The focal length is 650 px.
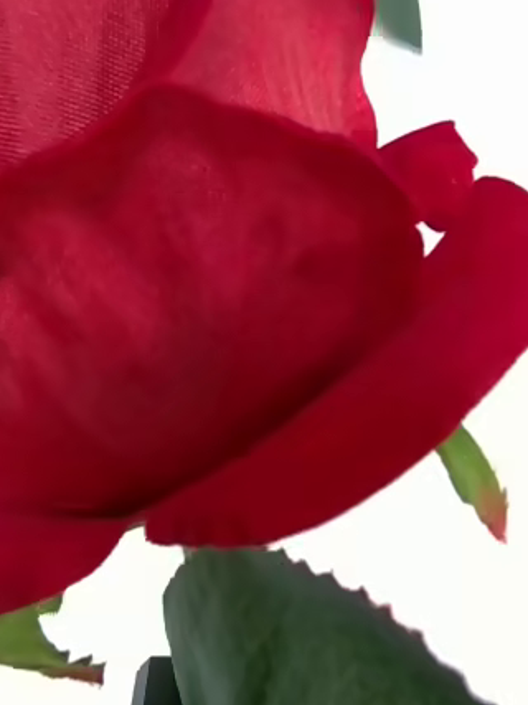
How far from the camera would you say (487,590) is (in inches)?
10.36

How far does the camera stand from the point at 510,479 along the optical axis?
26.4 centimetres

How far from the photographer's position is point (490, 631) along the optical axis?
0.265m

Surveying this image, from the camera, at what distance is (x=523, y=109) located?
0.847 feet

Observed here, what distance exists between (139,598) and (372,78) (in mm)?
199

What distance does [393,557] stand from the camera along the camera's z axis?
0.813 ft

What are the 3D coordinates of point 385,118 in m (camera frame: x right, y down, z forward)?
(0.044, -0.085, 0.238)

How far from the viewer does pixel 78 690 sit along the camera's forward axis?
209 mm

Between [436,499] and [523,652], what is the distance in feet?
0.263

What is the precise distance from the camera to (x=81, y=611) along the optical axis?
20.8cm

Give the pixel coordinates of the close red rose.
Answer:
(159,271)

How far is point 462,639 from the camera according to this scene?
261 mm

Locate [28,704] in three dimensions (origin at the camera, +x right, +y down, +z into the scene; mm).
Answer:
(-76, 114, 204)
